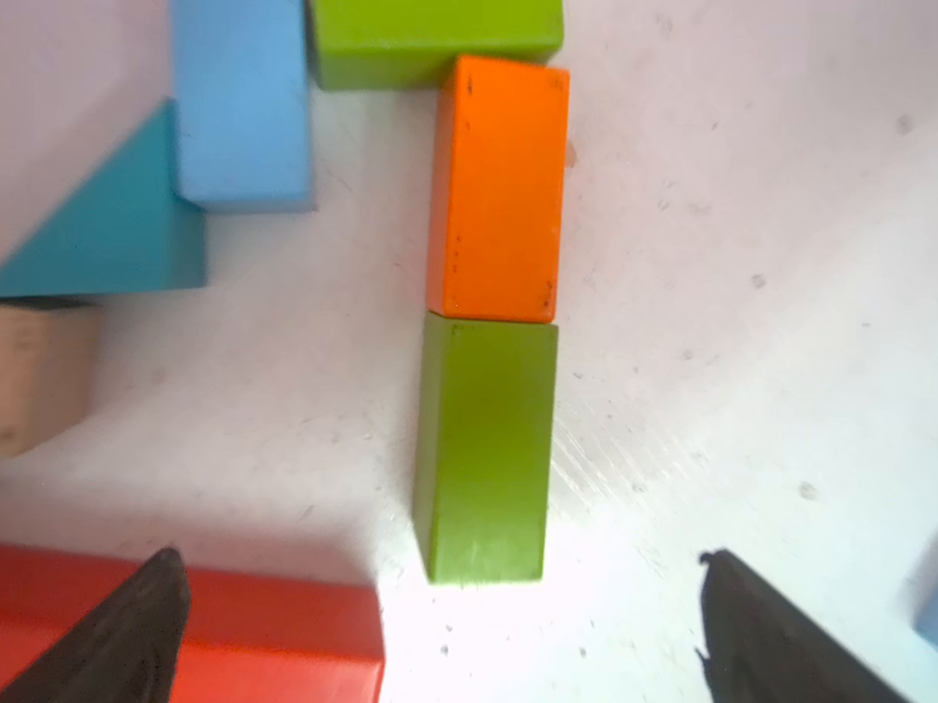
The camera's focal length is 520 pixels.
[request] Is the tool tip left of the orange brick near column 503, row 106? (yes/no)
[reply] yes
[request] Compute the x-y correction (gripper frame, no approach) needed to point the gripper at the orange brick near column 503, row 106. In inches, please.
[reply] right: 0.6, up: 2.6
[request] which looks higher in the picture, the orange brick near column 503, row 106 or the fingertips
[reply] the orange brick near column 503, row 106
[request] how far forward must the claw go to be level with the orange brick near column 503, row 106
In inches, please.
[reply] 2.7
